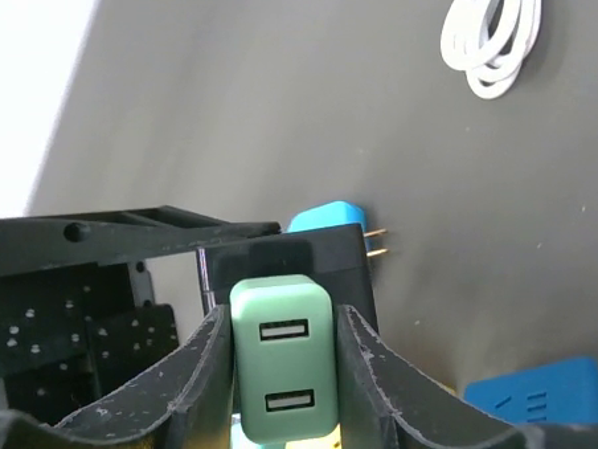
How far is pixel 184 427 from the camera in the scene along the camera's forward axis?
70mm

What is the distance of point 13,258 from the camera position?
0.194 m

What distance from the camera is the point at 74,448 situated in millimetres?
39

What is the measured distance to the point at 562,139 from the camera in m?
0.269

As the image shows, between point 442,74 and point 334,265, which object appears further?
point 442,74

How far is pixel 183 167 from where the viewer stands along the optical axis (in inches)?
19.17

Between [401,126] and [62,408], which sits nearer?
[62,408]

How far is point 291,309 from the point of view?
0.130 meters

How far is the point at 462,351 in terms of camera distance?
0.283 metres

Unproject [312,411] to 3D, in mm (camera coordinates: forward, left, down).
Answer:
(129, -4, 47)

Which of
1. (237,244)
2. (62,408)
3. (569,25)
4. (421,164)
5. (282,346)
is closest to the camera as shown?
(282,346)

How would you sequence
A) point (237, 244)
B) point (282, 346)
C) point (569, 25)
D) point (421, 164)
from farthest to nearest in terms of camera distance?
point (421, 164) > point (569, 25) > point (237, 244) > point (282, 346)

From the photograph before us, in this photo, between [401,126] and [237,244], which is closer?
[237,244]

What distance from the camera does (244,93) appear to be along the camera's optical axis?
0.447m

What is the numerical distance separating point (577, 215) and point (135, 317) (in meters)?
0.224

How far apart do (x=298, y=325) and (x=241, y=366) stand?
17mm

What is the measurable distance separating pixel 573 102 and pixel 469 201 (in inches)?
2.88

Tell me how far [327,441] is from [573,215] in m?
0.169

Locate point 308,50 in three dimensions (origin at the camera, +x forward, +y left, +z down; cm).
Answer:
(40.5, -0.8, -13.3)

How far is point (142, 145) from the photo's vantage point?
542 millimetres

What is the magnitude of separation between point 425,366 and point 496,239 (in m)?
0.083

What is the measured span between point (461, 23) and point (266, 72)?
0.188 m

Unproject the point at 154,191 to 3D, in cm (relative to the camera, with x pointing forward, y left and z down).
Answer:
(51.2, 14.2, -3.2)
